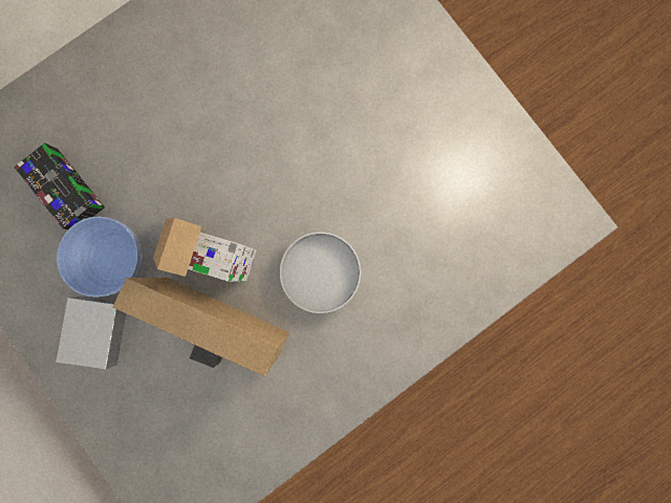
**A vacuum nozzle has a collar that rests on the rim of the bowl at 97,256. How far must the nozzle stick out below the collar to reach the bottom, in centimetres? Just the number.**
4.6

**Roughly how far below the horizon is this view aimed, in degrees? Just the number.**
86

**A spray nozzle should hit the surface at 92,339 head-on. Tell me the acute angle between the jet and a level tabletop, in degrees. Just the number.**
90

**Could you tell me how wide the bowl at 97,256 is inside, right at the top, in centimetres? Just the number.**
11.8

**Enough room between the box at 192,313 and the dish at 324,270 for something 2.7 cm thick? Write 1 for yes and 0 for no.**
1

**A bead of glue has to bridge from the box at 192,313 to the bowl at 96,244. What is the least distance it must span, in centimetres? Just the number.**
3.2

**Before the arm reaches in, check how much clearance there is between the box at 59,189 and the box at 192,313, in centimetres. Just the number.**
15.9

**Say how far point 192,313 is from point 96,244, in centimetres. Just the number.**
26.0

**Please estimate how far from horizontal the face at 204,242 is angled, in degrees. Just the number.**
0

